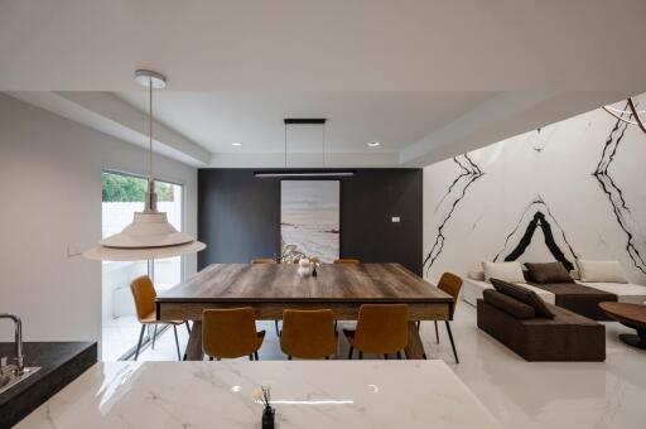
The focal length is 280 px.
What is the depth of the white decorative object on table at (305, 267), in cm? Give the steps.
Endpoints: (304, 258), (304, 276)
Physical size ≈ 22.2 cm
Size in pixels = 276 - 258 = 18 px
Depth = focal length × physical size / size in pixels = 280 × 22.2 / 18 = 345.3 cm
